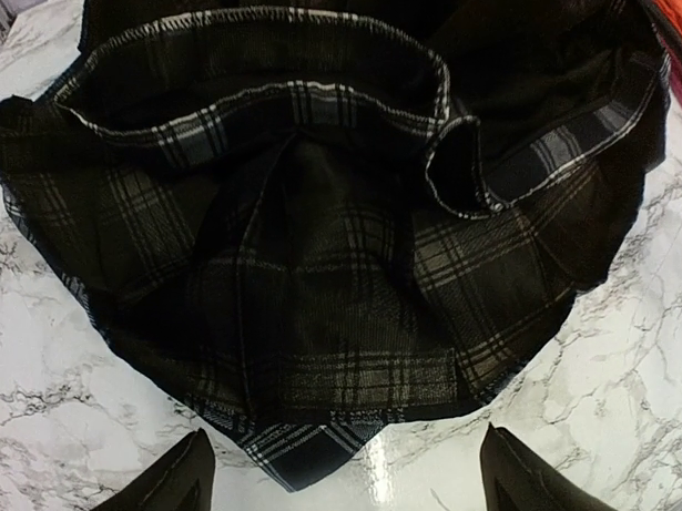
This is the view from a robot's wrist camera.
How far off is point (49,195) from whoever took this picture? -> ~0.170 metres
Need depth of point (184,268) from the camera. -> ~0.212 metres
Quick check: how far is point (82,136) from point (352,405)? -> ~0.226 metres
